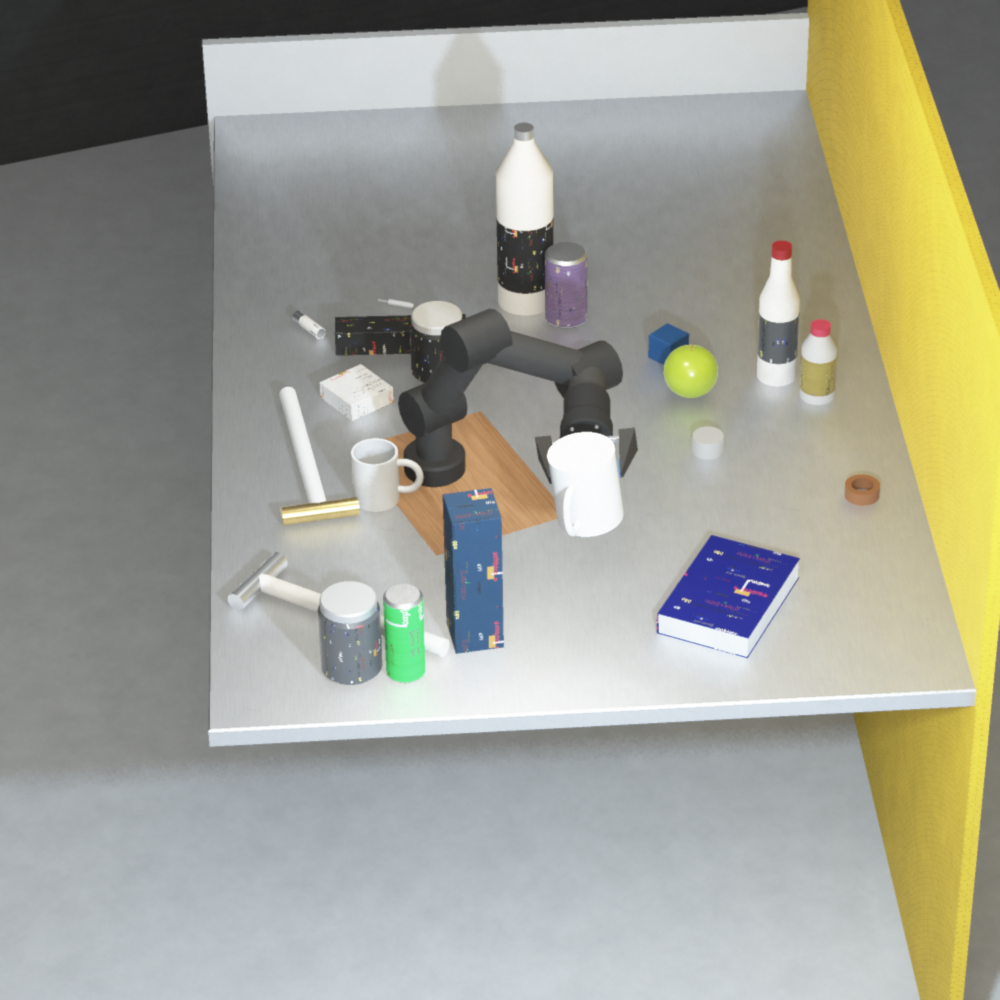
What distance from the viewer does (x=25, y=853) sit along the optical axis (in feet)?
17.412

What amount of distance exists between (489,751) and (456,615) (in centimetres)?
105.7

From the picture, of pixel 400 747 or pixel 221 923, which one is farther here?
pixel 400 747

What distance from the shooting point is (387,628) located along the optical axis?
4412mm

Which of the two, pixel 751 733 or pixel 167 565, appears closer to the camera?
pixel 751 733

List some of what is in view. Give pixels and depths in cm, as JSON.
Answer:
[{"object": "block", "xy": [665, 342], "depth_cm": 503.6}, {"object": "cylinder", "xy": [707, 443], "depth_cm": 484.9}]

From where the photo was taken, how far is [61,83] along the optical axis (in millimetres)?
6991

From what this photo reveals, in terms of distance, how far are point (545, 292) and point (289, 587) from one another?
2.591 ft

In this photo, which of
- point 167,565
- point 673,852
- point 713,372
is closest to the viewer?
point 713,372

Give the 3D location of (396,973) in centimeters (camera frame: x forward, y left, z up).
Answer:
(507.7, 15.8, -72.4)

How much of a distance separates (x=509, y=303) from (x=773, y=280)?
0.466 m

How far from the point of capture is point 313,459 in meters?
4.843

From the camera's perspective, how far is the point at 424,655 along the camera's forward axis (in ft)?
14.607

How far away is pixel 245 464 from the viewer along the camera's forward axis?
15.979 ft

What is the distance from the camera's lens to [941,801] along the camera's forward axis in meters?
4.740

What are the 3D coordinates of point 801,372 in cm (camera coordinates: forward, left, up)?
(496.2, -45.1, 19.1)

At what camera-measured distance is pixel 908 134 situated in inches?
186.46

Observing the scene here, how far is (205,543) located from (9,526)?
1.194 ft
